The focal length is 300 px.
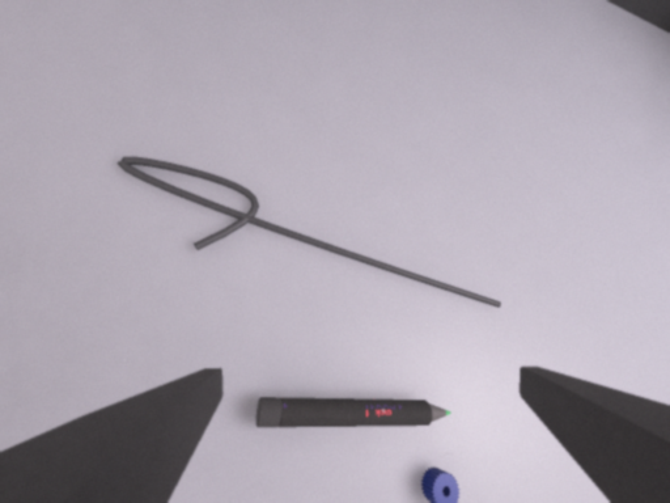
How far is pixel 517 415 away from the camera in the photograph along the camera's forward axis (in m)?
0.257

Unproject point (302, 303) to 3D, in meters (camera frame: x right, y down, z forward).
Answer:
(-0.024, 0.039, 0.232)

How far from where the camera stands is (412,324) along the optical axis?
0.838 feet

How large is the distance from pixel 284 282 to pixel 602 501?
0.322m

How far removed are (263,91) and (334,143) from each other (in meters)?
0.083

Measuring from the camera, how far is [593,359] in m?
0.306

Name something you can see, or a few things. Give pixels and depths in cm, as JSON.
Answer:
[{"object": "gear", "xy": [440, 486], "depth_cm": 20.4}, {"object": "marker", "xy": [344, 413], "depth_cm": 19.8}]

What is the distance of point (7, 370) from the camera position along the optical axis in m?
0.167

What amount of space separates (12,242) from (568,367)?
17.79 inches

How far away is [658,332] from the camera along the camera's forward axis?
352 mm

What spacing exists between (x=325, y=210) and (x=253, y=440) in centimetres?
17.8

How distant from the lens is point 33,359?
172 mm

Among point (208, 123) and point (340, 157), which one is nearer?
point (208, 123)

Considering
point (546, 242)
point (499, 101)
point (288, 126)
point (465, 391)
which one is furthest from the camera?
point (499, 101)

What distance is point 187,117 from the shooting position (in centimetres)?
25.6

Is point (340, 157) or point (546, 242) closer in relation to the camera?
point (340, 157)

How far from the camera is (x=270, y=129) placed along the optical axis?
279mm

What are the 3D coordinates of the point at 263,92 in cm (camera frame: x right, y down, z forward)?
(-6.8, -15.2, 29.1)
